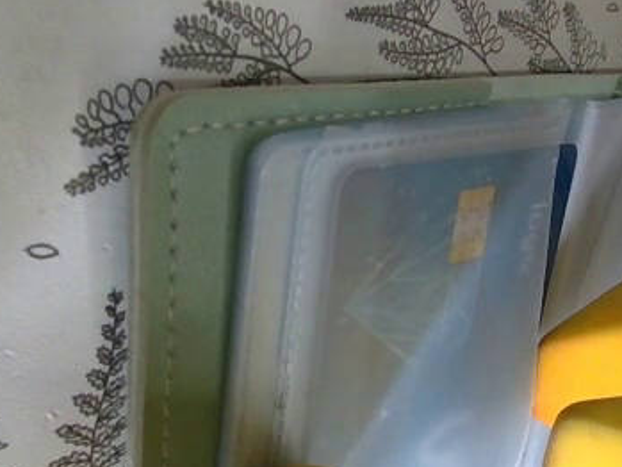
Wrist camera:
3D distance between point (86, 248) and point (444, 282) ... 6 cm
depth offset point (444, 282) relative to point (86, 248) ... 4 cm
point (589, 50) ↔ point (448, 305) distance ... 6 cm
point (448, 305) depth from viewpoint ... 11 cm
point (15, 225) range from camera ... 6 cm
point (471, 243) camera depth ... 11 cm
